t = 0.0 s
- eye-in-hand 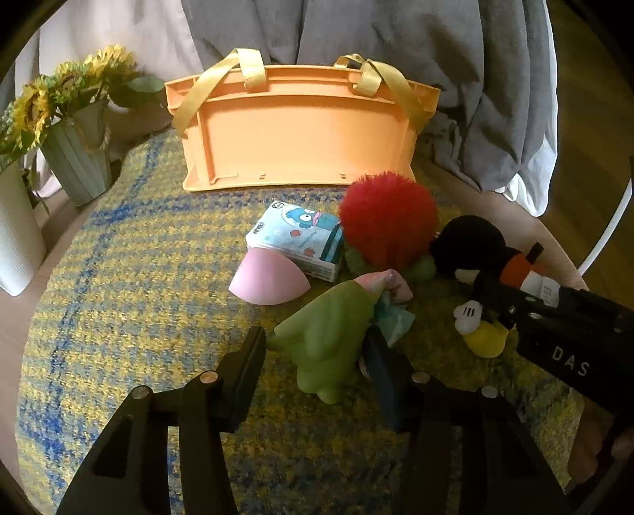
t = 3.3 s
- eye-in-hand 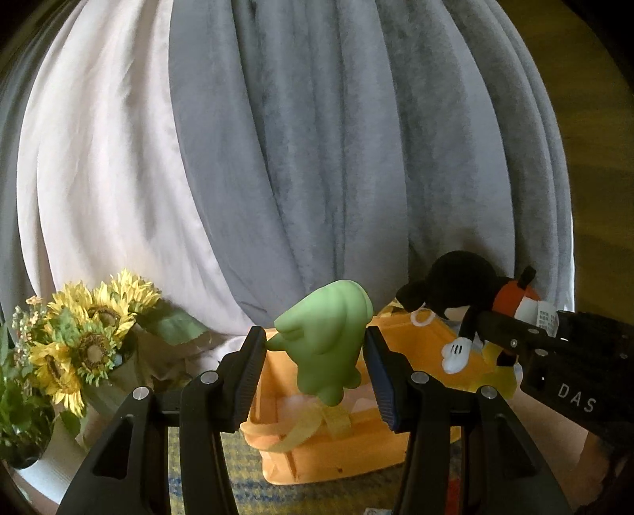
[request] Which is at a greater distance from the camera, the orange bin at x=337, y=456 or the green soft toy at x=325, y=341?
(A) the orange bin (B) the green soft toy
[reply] A
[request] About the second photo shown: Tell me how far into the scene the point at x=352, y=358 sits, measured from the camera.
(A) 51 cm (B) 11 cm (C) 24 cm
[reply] B
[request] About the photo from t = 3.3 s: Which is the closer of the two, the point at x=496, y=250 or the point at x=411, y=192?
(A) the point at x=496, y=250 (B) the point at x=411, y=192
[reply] A
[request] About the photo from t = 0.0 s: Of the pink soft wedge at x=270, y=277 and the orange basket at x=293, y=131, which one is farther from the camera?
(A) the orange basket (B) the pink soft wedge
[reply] A
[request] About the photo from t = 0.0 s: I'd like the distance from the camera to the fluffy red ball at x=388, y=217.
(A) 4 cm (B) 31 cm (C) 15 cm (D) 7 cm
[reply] C
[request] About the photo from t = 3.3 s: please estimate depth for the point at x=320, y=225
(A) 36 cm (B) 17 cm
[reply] A
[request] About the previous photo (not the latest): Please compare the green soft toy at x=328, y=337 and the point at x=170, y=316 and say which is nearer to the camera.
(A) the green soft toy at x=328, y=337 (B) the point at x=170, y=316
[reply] A
